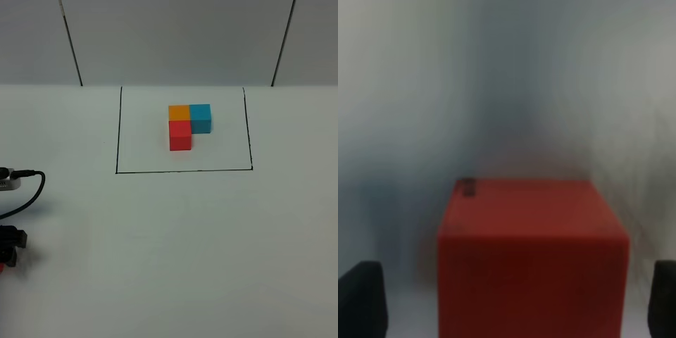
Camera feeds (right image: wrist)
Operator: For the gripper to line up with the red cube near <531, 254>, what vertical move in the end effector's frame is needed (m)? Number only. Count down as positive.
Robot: -0.018
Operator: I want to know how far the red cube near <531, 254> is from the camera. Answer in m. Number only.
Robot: 0.083
